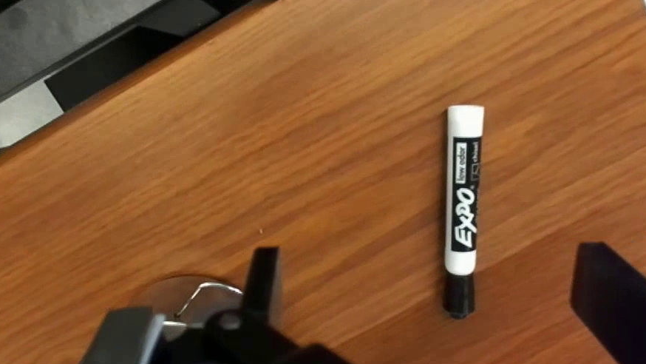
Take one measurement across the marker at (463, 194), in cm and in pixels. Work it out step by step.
Physical span: about 12.3 cm
Edges: (461, 318), (465, 105)
Span in the image = sqrt((465 - 461)^2 + (318 - 105)^2) = 213 px
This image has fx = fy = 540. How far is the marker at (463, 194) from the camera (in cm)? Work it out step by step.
Depth = focal length * physical span / span in the image = 540 * 12.3 / 213 = 31.2 cm
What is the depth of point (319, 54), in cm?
29.1
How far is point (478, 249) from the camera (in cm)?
32.2
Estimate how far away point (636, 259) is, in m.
0.326
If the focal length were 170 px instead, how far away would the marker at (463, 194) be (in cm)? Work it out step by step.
Depth = focal length * physical span / span in the image = 170 * 12.3 / 213 = 9.8 cm
